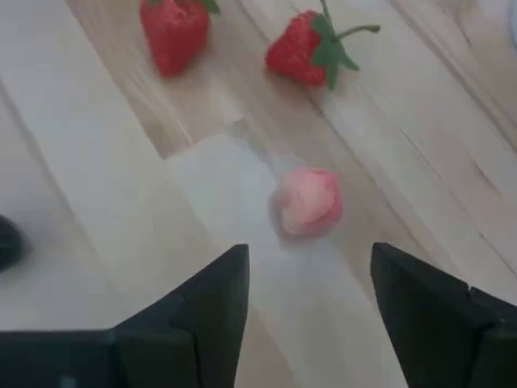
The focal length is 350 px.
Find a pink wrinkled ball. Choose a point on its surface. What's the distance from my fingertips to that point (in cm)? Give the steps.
Where the fingertips would meet: pixel (311, 256), depth ≈ 10.9 cm
Pink wrinkled ball: pixel (309, 193), depth ≈ 14.1 cm
Forward = object depth - fingertip depth = 14.1 - 10.9 = 3.2 cm
Right of the fingertips ≈ 0.2 cm
Down from the fingertips ≈ -2.0 cm
Straight-line distance = √(forward² + right² + down²) = √(3.2² + 0.2² + (-2.0)²) = 3.8 cm
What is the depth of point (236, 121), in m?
0.171
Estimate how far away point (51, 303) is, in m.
0.140
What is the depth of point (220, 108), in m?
0.172
